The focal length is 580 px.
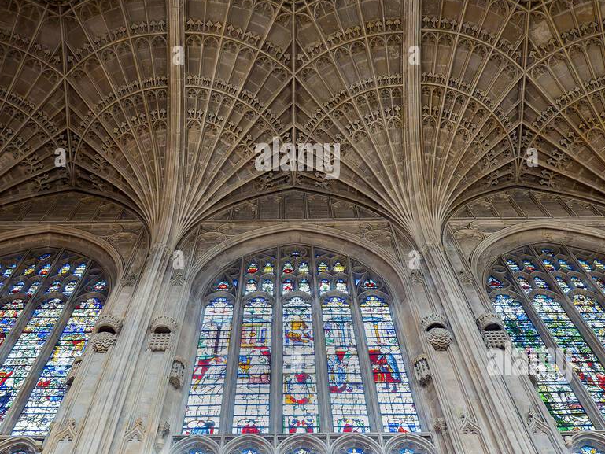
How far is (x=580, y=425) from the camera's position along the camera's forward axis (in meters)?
11.4

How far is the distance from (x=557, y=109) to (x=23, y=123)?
1698cm

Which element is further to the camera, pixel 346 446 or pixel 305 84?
pixel 305 84

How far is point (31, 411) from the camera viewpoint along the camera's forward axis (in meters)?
11.8

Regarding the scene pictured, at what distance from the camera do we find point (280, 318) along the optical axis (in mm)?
14723

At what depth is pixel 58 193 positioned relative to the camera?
19.3 meters

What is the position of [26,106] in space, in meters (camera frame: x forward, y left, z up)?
(18.25, 8.75, 3.82)

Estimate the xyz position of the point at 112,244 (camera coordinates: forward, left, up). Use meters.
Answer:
(16.57, 5.40, -0.48)

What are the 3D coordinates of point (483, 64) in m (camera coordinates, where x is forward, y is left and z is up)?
(18.25, -5.71, 5.15)

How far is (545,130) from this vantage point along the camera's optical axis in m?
18.9

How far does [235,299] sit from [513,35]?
11700 mm

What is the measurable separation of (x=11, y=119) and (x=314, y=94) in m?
9.66

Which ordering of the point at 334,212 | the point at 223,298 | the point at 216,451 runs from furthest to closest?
the point at 334,212
the point at 223,298
the point at 216,451

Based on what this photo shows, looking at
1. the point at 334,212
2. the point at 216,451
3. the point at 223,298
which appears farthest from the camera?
the point at 334,212

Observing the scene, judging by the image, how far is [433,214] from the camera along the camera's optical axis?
668 inches

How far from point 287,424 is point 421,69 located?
469 inches

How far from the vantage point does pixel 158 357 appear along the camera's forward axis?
1217 centimetres

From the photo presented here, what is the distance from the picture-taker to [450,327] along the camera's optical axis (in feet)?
41.6

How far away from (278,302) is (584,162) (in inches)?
432

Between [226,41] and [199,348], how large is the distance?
959 cm

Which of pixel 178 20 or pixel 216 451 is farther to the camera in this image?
pixel 178 20

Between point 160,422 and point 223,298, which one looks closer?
point 160,422

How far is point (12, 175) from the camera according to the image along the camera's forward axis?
18370 mm
